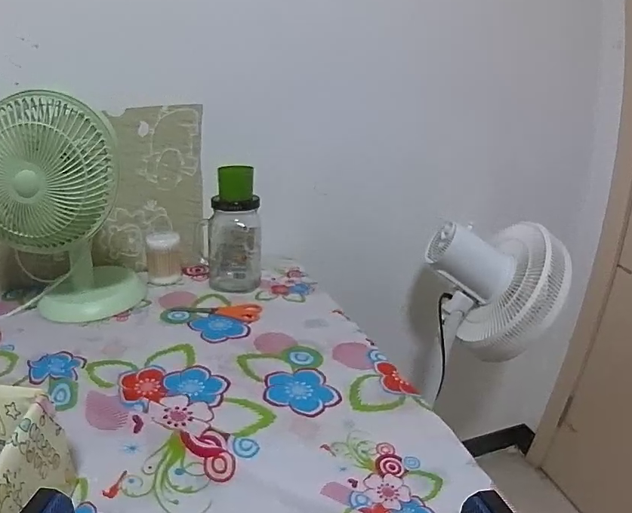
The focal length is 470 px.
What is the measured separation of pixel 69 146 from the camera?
1.574 feet

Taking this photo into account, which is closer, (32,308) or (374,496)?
(374,496)

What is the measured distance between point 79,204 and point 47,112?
4.89 inches

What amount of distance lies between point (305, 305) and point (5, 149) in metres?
0.460

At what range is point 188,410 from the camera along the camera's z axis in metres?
0.427

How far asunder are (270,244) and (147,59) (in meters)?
0.398

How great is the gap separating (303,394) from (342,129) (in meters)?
0.529

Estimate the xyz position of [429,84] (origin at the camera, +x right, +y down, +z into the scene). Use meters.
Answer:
(0.224, -0.345, 0.858)

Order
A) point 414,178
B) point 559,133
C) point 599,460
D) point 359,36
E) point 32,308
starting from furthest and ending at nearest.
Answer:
point 599,460 > point 559,133 > point 414,178 > point 359,36 > point 32,308

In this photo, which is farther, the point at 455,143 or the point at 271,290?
the point at 455,143

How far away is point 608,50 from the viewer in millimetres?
982

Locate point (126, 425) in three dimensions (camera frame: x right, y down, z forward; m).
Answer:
(-0.180, 0.155, 0.393)

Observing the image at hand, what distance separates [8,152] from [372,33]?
2.062 ft

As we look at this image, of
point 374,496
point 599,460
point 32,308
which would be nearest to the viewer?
point 374,496

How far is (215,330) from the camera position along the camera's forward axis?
58.2 cm

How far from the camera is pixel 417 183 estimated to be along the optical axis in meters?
0.922

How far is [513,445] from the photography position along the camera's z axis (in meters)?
1.395

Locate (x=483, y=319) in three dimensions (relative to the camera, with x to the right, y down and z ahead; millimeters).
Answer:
(315, 106, 829)

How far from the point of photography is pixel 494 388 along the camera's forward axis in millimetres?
1238

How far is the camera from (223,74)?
0.724m

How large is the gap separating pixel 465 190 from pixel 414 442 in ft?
2.245

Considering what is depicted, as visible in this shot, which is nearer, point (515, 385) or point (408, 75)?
point (408, 75)

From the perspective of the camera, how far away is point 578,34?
935 mm
